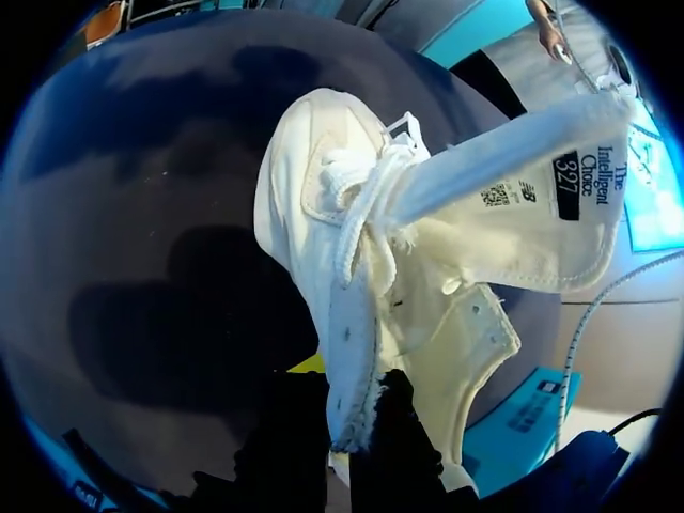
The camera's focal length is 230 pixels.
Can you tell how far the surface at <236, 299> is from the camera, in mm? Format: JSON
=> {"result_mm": 145}
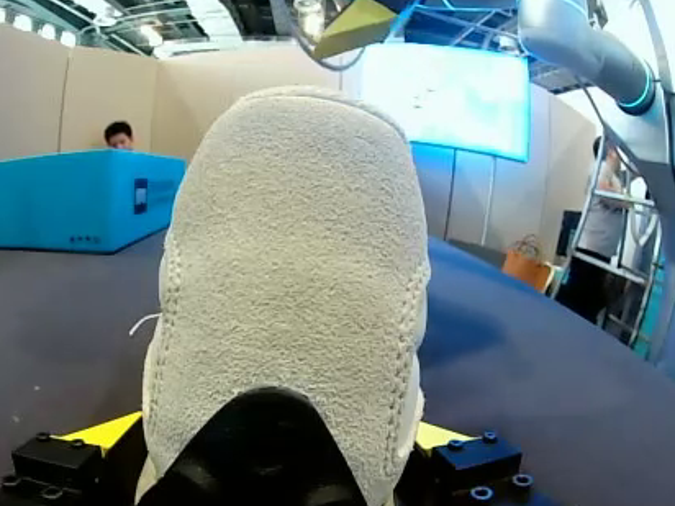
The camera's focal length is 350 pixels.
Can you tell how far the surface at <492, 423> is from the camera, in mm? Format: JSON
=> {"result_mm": 164}
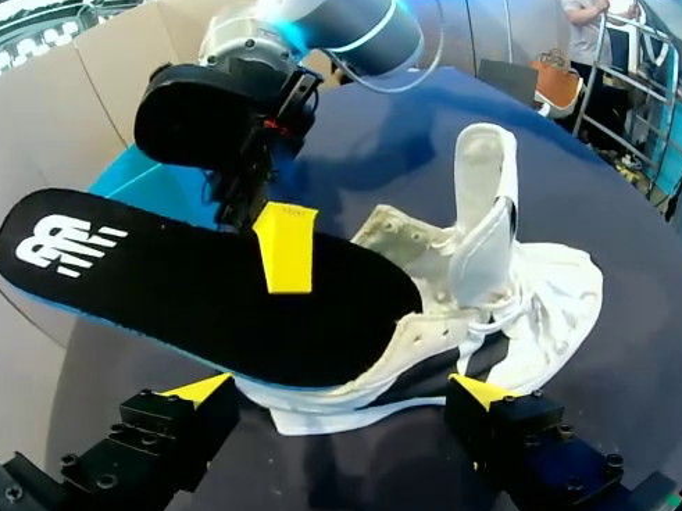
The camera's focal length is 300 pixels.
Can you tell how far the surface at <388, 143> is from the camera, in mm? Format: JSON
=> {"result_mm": 471}
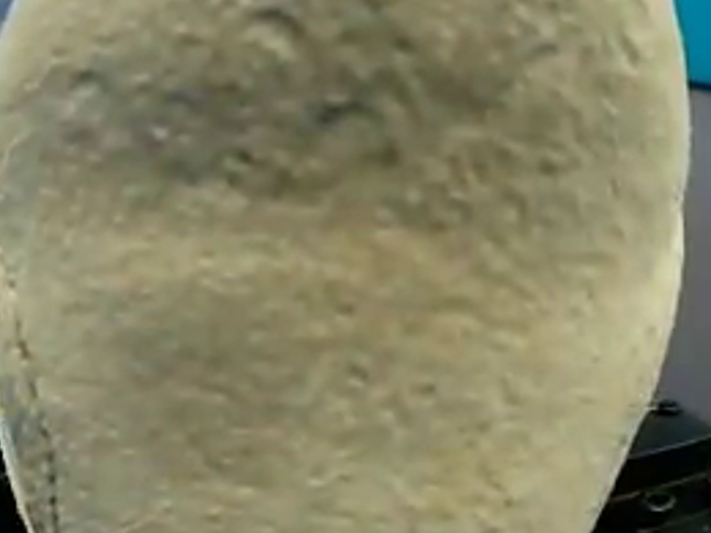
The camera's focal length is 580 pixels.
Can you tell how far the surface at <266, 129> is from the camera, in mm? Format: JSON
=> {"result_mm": 42}
